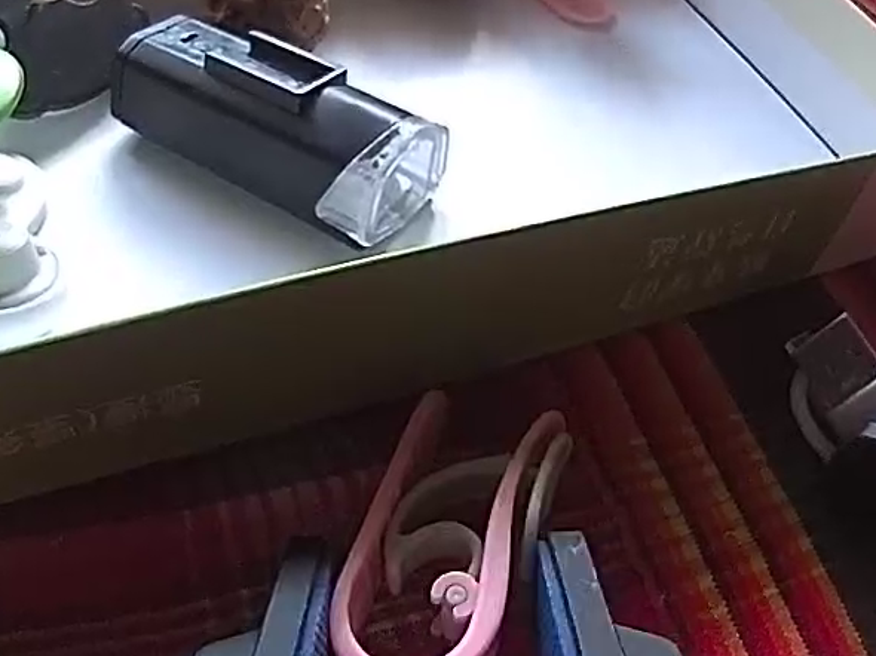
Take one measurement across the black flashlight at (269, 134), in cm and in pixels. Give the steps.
Real span ≈ 2.9 cm
Edges: (240, 189), (311, 55)
Span in pixels = √((311 - 240)² + (189 - 55)²) = 152 px
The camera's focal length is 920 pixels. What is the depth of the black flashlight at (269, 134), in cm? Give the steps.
Distance = focal length × real span / span in pixels = 920 × 2.9 / 152 = 17.6 cm
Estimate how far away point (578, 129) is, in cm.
20.0
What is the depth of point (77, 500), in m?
0.13
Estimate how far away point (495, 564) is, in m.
0.12
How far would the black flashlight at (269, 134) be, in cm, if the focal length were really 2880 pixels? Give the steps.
Distance = focal length × real span / span in pixels = 2880 × 2.9 / 152 = 54.9 cm
